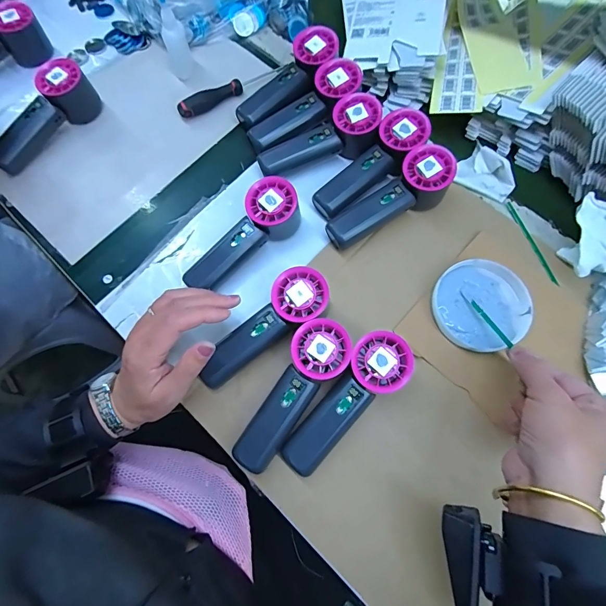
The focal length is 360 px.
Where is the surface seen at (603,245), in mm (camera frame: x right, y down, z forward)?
(326, -62, 390)

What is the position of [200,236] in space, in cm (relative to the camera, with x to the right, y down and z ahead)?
(-12.6, -8.2, 44.2)

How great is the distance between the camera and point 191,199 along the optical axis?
1.480 ft

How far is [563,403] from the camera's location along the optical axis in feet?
0.88

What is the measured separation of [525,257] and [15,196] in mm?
633

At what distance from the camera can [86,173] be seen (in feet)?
1.58

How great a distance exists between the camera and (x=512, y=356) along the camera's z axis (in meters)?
0.34

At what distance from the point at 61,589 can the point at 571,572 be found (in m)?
0.29

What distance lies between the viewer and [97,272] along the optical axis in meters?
0.42

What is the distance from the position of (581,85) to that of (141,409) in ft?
1.88

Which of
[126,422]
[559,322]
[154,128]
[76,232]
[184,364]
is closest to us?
[184,364]

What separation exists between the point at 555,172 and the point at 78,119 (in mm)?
624

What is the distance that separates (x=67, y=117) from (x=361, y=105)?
0.38 metres

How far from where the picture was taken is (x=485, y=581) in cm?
25.8

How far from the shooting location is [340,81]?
1.439 ft

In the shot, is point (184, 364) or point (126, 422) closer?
point (184, 364)

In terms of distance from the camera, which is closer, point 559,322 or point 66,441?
point 66,441

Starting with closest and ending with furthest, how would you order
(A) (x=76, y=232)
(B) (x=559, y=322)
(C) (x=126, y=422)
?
(C) (x=126, y=422), (B) (x=559, y=322), (A) (x=76, y=232)

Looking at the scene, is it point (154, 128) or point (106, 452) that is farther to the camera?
point (154, 128)

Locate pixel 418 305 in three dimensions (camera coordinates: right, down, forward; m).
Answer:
(0.133, 0.003, 0.414)

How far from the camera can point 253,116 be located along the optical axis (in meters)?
0.46

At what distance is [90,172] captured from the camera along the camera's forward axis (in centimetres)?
48.4

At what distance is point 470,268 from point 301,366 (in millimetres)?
225
